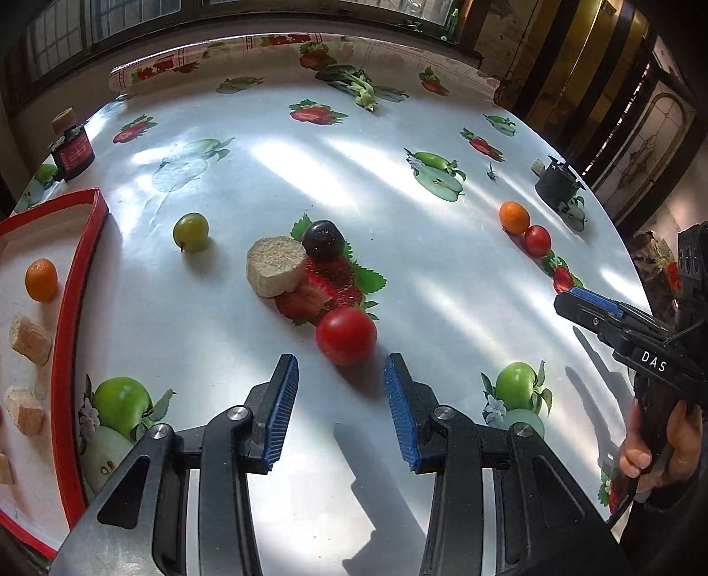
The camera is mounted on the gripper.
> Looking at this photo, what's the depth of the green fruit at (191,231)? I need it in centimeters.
16.2 centimeters
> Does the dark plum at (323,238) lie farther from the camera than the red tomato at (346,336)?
Yes
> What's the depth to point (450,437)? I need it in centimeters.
6.5 centimeters
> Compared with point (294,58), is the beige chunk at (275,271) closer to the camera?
Yes
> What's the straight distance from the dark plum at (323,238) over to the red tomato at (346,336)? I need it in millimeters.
66 millimeters
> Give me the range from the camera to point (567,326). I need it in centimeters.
19.9 centimeters
